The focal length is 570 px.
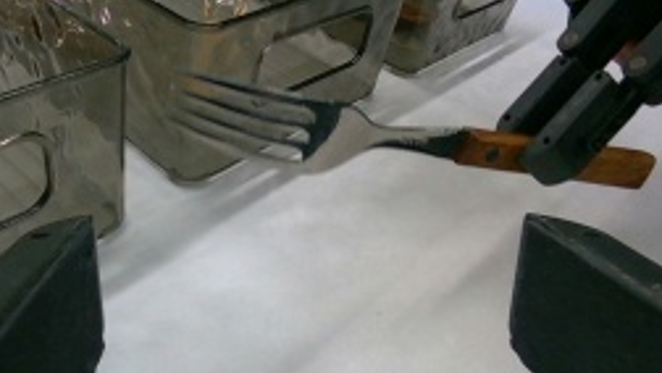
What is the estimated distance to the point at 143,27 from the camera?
214 mm

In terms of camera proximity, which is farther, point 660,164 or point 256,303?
point 660,164

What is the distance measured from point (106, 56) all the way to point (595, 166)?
0.188m

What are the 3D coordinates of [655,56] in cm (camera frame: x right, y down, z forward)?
(10.2, -4.1, 19.6)

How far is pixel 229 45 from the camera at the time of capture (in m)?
0.213

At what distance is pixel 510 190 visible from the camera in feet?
0.991

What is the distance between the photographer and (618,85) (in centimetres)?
20.6

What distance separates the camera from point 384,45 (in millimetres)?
320

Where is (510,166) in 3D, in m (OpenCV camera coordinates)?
(0.064, -0.007, 0.216)

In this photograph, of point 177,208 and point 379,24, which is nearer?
point 177,208

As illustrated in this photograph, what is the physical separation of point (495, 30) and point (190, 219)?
0.317m

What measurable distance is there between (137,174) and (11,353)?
192 millimetres

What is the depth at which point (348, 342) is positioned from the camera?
20.4 centimetres

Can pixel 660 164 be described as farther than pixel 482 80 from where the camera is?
No

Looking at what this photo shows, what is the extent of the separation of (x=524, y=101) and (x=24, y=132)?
0.568ft

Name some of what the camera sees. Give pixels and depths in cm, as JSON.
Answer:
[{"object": "fork", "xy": [324, 130], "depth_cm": 17.3}]

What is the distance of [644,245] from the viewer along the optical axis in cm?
29.2

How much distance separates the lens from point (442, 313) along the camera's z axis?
8.91 inches
